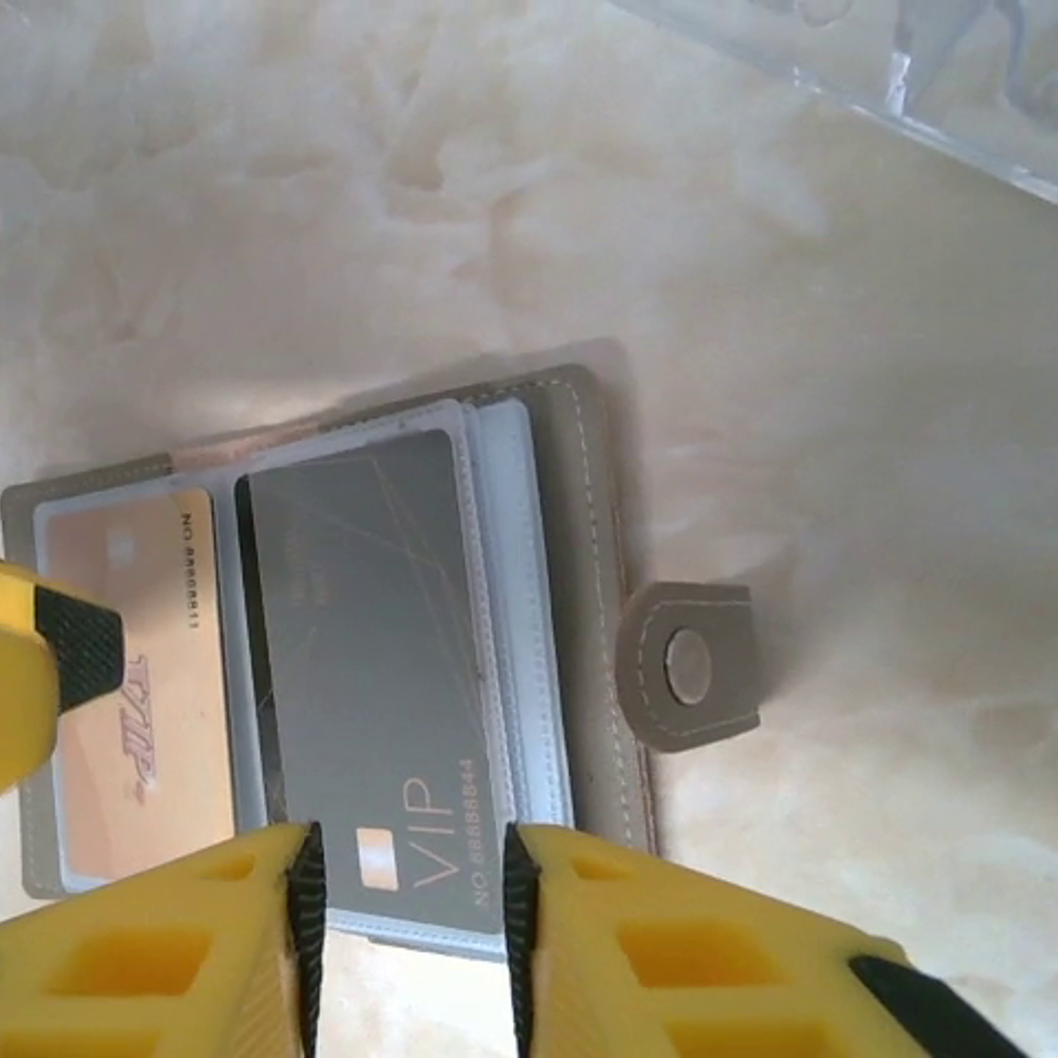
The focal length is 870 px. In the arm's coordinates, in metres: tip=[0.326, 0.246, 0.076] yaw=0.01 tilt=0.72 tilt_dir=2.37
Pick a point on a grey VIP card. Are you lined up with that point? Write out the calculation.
Grey VIP card: at (369, 664)
Spot straight below the gripper: (615, 753)
Offset right in the image: about -0.043 m
Offset up in the image: about 0.014 m
Image right, in the arm's axes = (cos(yaw), sin(yaw)) = (cos(0.01), sin(0.01)) = (1.000, 0.010)
Image up, in the arm's axes = (-sin(yaw), cos(yaw)) = (-0.010, 1.000)
Move = offset right * image right + offset up * image up = -0.043 * (1.000, 0.010) + 0.014 * (-0.010, 1.000) = (-0.043, 0.014) m
Target = tip + move = (0.326, 0.246) + (-0.043, 0.014) = (0.283, 0.260) m
Length of the move = sqrt((-0.043)^2 + 0.014^2) = 0.045 m
Lined up (within 0.02 m)? 0.045 >= 0.02, so no
